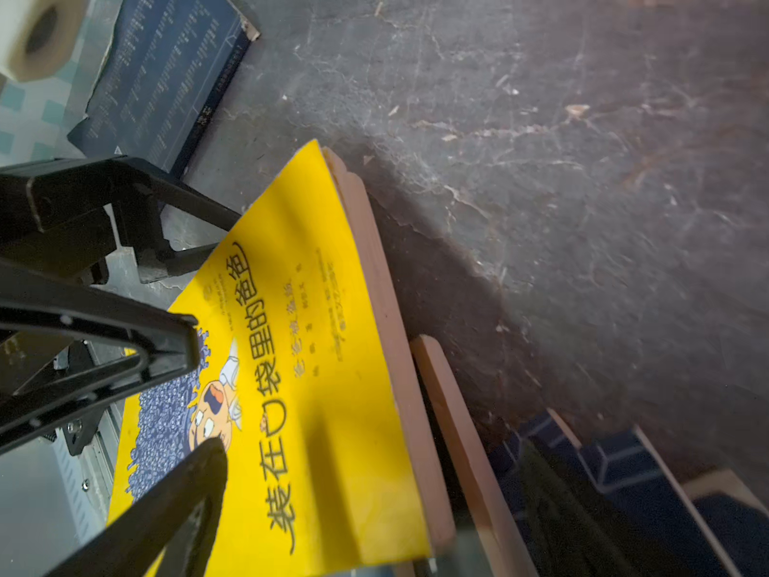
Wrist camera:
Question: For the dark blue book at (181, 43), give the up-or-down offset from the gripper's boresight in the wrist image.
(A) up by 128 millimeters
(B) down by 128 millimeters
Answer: (A) up by 128 millimeters

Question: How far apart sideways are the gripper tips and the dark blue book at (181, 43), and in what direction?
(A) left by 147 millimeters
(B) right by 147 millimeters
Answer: (A) left by 147 millimeters

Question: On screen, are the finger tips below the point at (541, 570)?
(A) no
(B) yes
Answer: (A) no

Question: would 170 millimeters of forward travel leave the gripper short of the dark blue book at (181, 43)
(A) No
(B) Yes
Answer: (B) Yes

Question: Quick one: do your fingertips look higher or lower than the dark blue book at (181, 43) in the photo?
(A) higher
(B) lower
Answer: (B) lower

